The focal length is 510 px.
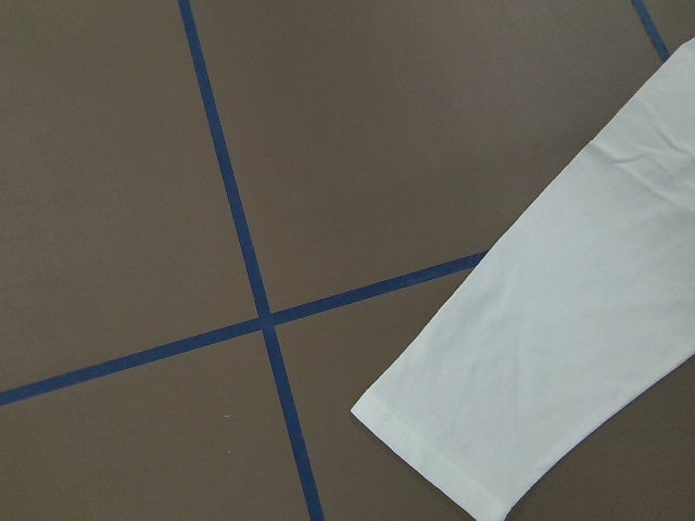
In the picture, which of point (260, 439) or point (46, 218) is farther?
point (46, 218)

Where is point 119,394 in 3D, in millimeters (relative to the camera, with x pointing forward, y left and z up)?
(377, 170, -98)

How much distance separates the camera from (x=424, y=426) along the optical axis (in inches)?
14.61

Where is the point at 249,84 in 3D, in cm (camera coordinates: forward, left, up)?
(43.9, 8.6, 15.6)

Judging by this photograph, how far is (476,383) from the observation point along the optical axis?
14.90 inches

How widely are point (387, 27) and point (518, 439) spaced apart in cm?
36.2

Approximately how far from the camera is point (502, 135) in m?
0.430

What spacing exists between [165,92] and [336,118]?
14.9cm

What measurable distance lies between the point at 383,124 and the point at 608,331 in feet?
0.804

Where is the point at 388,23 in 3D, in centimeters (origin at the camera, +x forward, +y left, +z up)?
(45.5, -3.6, 21.7)

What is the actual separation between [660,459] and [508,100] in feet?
1.008

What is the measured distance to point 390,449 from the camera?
0.370 m

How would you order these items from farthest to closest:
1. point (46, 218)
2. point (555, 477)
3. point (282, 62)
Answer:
point (282, 62), point (46, 218), point (555, 477)

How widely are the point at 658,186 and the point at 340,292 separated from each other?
280 millimetres

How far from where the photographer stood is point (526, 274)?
15.70 inches

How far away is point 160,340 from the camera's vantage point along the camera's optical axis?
1.270 ft

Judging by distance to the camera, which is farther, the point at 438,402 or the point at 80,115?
the point at 80,115

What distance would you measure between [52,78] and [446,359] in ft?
1.346

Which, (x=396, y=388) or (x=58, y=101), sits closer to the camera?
(x=396, y=388)

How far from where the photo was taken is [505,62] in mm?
446

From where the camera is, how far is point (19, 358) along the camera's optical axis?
38.3cm

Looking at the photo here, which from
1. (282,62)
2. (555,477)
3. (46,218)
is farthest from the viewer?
(282,62)

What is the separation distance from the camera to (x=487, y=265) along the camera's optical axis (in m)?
0.401
